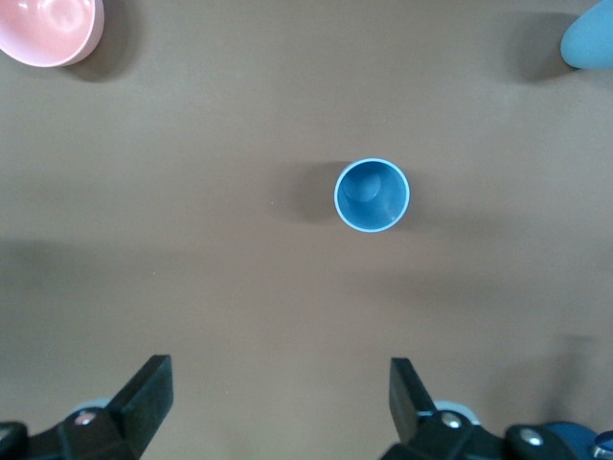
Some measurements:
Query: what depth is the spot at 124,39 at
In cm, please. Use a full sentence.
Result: Looking through the camera, the spot at 124,39 is about 45.8 centimeters away.
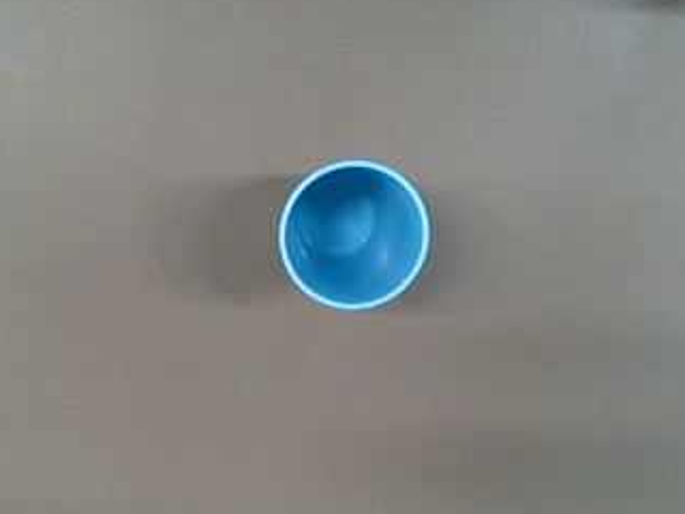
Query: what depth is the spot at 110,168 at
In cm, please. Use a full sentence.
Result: Looking through the camera, the spot at 110,168 is about 52.6 centimeters away.
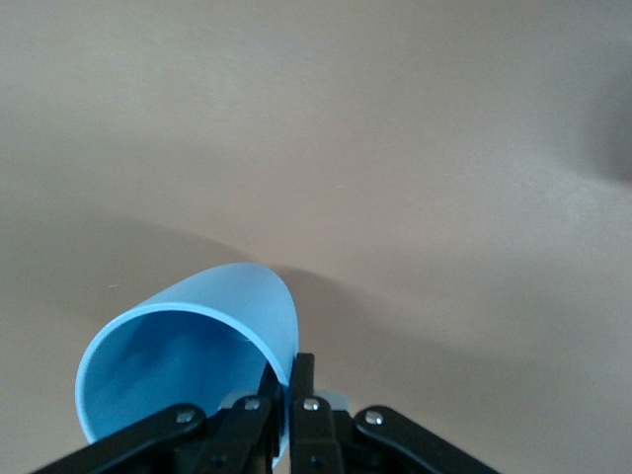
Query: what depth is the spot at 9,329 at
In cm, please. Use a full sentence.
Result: Looking through the camera, the spot at 9,329 is about 29.6 centimeters away.
